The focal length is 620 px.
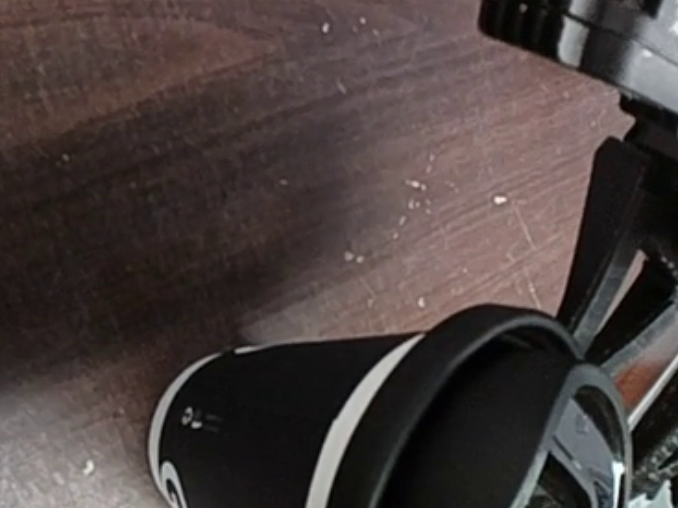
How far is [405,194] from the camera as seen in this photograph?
0.257 m

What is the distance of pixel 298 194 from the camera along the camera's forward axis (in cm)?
22.2

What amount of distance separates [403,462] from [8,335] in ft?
0.387

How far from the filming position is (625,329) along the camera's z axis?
176 millimetres

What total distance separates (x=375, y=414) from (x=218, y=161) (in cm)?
12.2

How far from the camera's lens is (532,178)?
0.321 m

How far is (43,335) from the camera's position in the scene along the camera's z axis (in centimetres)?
16.3

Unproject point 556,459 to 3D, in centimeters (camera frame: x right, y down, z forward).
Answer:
(4.2, 3.9, 11.0)

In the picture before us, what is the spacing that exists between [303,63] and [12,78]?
0.108 m

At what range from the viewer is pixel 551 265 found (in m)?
0.329

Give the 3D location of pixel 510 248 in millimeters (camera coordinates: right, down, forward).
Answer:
(86, -3, 305)

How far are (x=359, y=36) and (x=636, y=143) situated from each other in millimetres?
126

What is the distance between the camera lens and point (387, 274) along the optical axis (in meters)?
0.249

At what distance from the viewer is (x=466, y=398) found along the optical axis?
0.104 m

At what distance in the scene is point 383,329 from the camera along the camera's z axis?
0.247 metres

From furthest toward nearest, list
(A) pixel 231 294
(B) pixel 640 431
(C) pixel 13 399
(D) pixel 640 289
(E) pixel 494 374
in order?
(A) pixel 231 294
(D) pixel 640 289
(C) pixel 13 399
(B) pixel 640 431
(E) pixel 494 374

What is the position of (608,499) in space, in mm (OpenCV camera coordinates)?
(60, 53, 121)

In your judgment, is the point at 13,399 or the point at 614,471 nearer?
the point at 614,471

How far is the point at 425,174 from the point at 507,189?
61 millimetres

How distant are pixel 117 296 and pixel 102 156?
0.043 m

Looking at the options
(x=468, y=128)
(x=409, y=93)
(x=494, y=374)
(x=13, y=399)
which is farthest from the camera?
(x=468, y=128)

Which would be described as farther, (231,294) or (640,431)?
(231,294)

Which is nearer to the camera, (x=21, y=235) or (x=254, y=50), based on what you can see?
(x=21, y=235)
